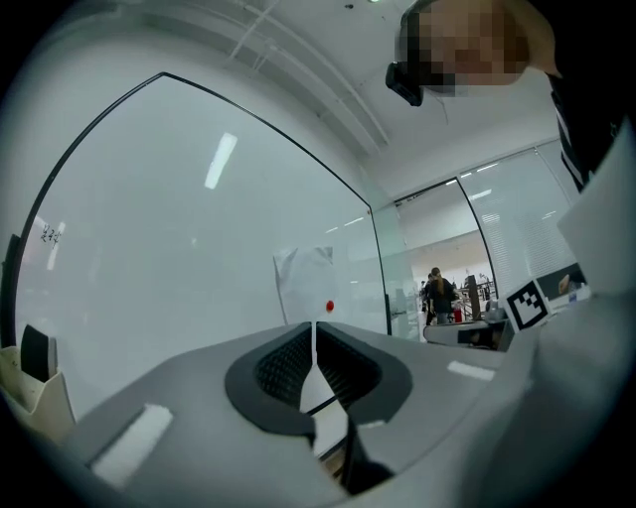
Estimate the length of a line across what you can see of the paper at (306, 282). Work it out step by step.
True span ≈ 19.8 cm
Edge pixels: (301, 247), (312, 322)
Span in pixels = √((312 - 301)² + (322 - 247)²) = 76 px
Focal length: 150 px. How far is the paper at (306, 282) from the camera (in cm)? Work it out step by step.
Distance from the camera = focal length · true span / span in pixels = 150 · 19.8 / 76 = 39.1 cm
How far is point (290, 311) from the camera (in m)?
0.326
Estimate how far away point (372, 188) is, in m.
1.320
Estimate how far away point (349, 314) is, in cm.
48.5
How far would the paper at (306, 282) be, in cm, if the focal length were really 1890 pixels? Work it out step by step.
Distance from the camera = focal length · true span / span in pixels = 1890 · 19.8 / 76 = 492.4 cm
